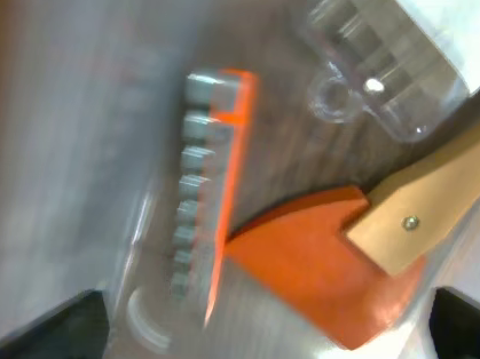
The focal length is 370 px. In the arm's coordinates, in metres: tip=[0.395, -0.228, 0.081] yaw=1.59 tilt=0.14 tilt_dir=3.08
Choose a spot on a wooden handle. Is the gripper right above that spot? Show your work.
Wooden handle: pixel (429, 193)
Spot straight below the gripper: (267, 189)
Gap right in the picture ≈ 0.068 m
Gap up in the picture ≈ 0.007 m
Picture right, in the arm's axes = (cos(yaw), sin(yaw)) = (cos(1.59), sin(1.59)) = (-0.019, 1.000)
Picture up, in the arm's axes = (-sin(yaw), cos(yaw)) = (-1.000, -0.019)
Move = gap right · picture right + gap up · picture up = 0.068 · (-0.019, 1.000) + 0.007 · (-1.000, -0.019) = (-0.008, 0.068) m
Target = tip + move = (0.395, -0.228) + (-0.008, 0.068) = (0.387, -0.160) m
Length of the move = √((-0.008)² + 0.068²) = 0.068 m
Lined up (within 0.02 m)? 0.068 ≥ 0.02, so no
